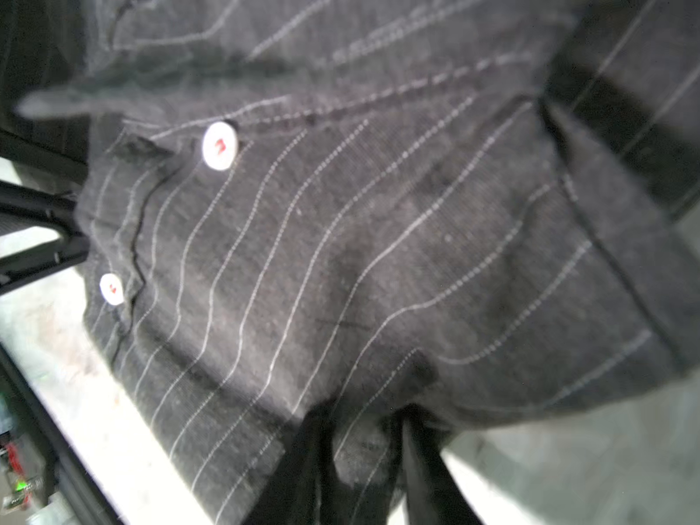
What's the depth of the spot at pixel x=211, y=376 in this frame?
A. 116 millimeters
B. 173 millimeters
A.
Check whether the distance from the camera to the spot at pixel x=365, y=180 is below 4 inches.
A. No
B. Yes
B.
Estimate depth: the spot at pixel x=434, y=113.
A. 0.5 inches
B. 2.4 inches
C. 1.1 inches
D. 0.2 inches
B.
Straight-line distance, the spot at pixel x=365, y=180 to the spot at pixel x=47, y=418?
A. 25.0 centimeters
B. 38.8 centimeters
B.
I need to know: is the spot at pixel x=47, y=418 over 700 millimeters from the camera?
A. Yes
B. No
B.
